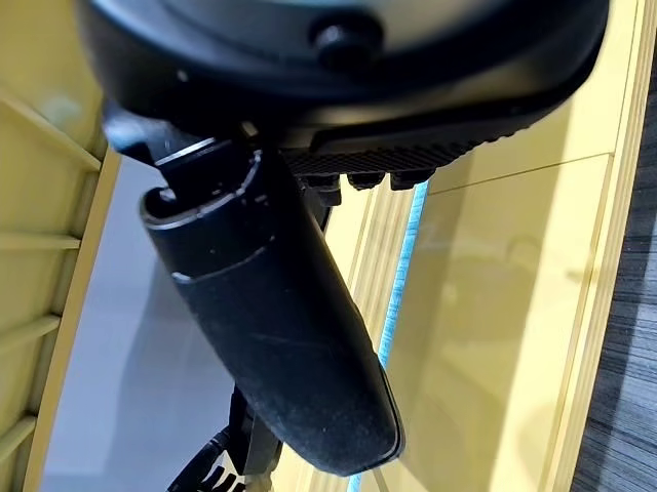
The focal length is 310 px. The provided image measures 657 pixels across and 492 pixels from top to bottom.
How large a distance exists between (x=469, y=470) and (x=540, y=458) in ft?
0.442

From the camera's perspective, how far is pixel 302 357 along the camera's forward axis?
0.071 metres

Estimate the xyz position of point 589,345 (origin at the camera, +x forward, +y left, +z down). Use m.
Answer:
(0.437, -0.368, 0.128)

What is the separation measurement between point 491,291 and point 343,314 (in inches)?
23.21

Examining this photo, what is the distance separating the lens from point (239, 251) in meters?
0.059

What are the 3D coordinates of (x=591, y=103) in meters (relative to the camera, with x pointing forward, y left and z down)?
(0.499, -0.425, -0.246)

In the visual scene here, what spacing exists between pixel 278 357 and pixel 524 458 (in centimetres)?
57.4

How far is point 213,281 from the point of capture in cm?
6.1

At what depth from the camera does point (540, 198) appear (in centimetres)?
53.7

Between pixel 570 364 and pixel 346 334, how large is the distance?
0.520m

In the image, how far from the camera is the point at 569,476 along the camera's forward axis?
430 millimetres

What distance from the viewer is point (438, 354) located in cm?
65.2

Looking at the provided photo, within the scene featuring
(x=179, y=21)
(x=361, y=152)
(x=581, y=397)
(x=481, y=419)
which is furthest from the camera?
(x=481, y=419)

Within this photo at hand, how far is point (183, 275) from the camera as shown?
0.061 m

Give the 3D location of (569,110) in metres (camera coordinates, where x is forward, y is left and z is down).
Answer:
(0.528, -0.409, -0.246)

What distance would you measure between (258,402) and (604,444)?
0.724 meters

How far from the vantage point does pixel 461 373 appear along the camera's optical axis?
59.5cm

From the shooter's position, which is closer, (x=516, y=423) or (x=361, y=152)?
(x=361, y=152)

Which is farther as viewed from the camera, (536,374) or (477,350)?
(477,350)

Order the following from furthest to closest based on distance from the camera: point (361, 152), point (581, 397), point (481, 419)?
point (481, 419), point (581, 397), point (361, 152)

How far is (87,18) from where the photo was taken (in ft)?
0.140

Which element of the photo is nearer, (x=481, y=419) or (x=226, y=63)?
(x=226, y=63)

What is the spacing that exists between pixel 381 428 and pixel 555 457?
1.680 feet
